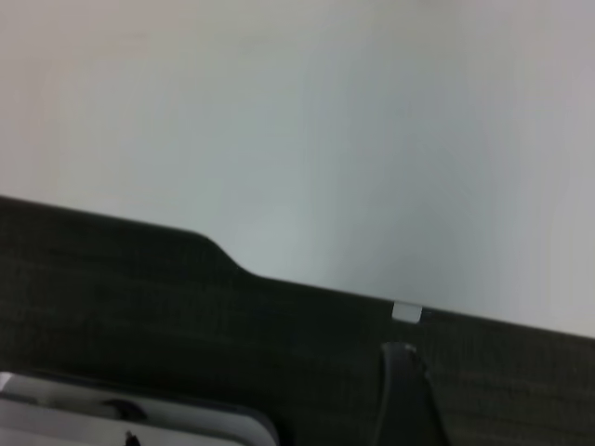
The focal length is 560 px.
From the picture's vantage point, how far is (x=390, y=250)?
42.8 cm

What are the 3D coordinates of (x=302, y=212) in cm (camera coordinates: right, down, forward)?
(0.8, -1.2, 43.5)

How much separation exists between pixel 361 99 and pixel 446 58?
0.075m

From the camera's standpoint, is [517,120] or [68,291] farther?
[68,291]

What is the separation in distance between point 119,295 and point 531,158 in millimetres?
381

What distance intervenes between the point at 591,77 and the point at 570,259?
0.477 ft

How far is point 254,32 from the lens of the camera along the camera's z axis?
457mm

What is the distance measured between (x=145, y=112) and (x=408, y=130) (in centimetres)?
20.7

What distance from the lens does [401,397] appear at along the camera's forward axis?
0.329 feet

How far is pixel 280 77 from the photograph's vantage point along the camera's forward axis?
45.1 cm

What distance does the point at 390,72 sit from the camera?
449mm

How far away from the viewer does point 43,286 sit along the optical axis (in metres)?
0.536

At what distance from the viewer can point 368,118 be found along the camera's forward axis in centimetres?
44.4

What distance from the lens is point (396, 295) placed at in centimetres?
42.3

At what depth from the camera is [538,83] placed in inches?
17.53

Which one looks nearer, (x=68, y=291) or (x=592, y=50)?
(x=592, y=50)

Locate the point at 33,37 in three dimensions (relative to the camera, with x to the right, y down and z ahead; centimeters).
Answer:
(-20.9, -15.4, 46.0)

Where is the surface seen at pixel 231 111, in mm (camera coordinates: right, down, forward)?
(-49, -92, 448)

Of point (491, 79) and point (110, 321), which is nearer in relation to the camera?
point (491, 79)

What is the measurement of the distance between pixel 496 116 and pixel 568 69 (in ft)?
0.226

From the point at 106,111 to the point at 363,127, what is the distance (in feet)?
0.666
